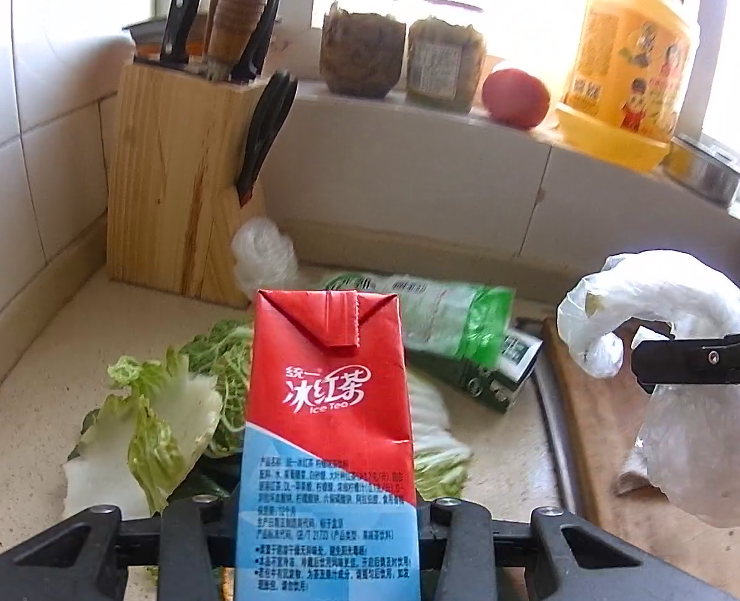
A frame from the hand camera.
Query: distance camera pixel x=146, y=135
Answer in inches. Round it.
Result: 13 in
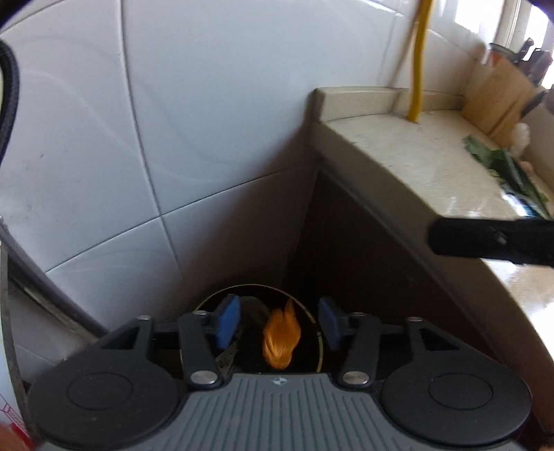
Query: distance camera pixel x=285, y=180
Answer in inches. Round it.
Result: 14 in
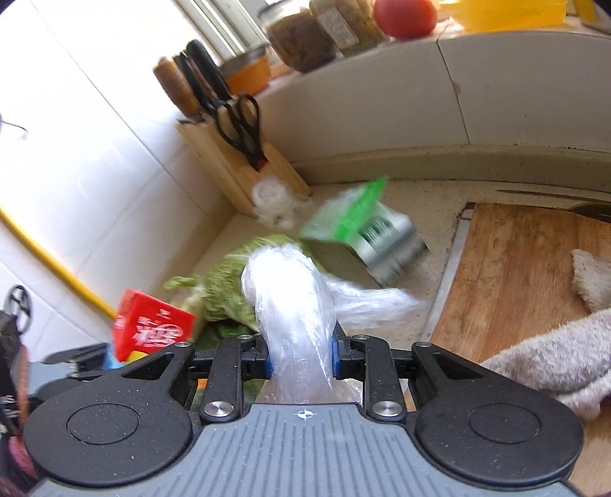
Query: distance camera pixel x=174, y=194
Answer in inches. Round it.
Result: 19 in
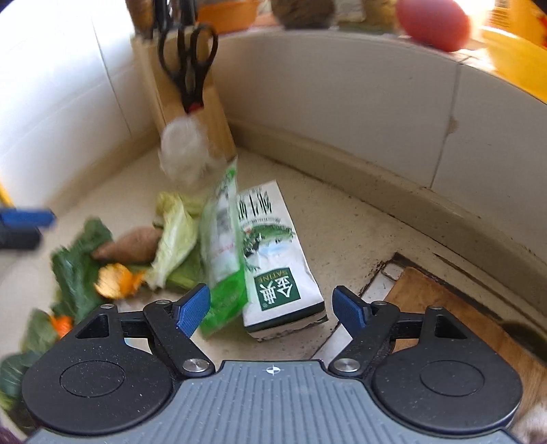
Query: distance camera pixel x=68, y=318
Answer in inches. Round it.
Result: 7 in
